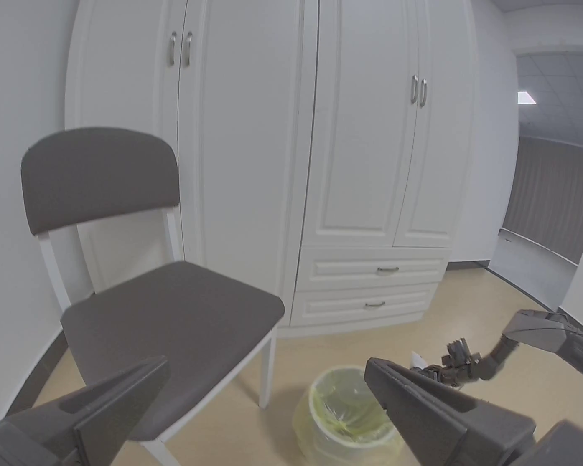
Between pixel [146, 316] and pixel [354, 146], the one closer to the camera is pixel [146, 316].
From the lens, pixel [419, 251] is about 905 mm away.
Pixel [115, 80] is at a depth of 443 mm.
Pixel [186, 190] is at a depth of 608 mm.
